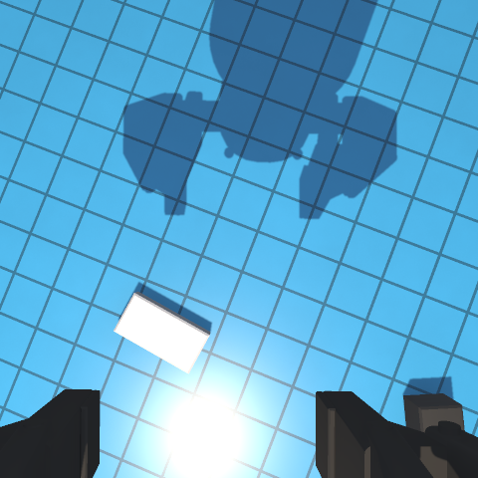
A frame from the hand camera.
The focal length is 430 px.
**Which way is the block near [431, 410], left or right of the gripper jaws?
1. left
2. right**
2

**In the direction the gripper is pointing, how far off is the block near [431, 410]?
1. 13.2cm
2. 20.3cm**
1

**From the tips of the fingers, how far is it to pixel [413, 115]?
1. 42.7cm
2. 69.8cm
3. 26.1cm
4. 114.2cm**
3

